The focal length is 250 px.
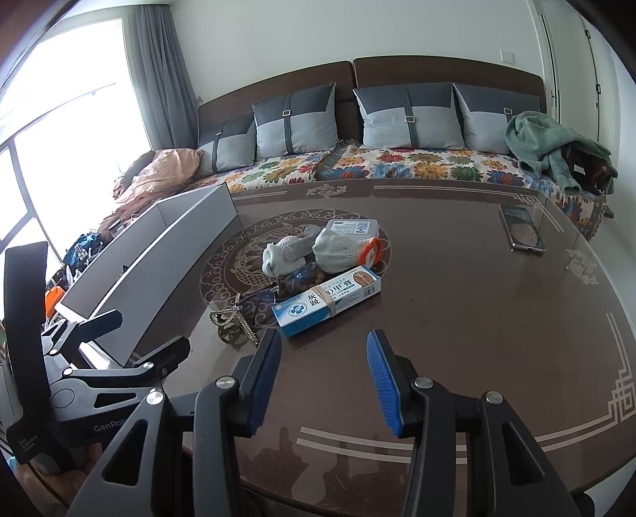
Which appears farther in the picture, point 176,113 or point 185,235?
point 176,113

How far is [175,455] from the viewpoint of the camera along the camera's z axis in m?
0.05

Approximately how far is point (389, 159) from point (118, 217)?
1.50m

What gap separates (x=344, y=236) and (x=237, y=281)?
20.2 cm

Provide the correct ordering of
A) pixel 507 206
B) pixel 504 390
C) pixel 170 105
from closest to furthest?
pixel 504 390 → pixel 507 206 → pixel 170 105

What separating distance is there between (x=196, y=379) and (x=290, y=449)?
0.16 meters

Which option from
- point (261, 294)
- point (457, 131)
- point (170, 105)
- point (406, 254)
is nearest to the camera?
point (261, 294)

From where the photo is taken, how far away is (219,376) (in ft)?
0.90

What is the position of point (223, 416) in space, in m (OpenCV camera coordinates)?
(-0.030, 0.044, 0.061)

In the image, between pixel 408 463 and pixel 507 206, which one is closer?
pixel 408 463

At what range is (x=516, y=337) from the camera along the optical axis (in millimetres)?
226

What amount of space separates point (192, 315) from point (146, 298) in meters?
0.10

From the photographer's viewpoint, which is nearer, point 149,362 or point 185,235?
point 149,362

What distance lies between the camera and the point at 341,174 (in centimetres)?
96.5

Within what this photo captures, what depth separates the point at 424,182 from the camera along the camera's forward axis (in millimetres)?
593

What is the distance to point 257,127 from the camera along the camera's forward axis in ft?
4.54

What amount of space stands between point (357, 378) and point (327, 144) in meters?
1.37

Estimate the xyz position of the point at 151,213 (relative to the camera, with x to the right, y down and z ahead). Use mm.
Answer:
(-558, -194, 642)

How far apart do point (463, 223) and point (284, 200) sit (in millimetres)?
461

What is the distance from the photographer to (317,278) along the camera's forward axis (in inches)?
14.21

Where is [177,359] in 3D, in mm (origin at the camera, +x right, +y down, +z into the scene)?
(-101, 60, 142)

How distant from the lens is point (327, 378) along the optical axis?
0.25 m

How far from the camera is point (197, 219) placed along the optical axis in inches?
19.51
